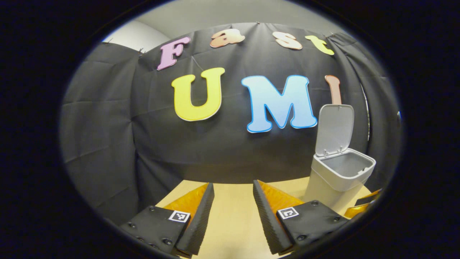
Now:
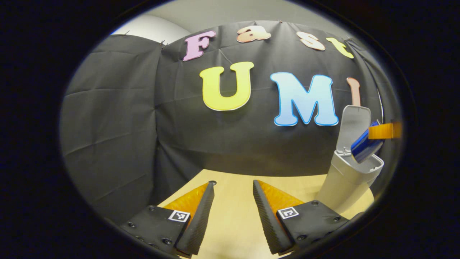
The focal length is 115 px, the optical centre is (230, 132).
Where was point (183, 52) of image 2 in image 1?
[157, 60]
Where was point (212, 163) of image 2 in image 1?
[191, 174]
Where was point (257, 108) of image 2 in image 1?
[229, 115]
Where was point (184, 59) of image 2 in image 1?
[158, 68]
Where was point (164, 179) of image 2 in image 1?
[148, 190]
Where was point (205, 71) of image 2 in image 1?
[177, 80]
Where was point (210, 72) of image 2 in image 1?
[181, 80]
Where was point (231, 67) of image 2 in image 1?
[202, 74]
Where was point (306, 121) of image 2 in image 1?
[281, 125]
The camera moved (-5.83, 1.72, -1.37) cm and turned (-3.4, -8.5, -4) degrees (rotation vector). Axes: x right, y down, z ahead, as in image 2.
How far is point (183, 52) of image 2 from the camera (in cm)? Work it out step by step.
Match in image 1: (157, 60)
Lens distortion: too large to triangulate
Depth by eye: about 69.4 cm
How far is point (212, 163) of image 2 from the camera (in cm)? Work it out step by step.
Match in image 1: (191, 174)
Lens distortion: too large to triangulate
Depth by eye: about 78.1 cm
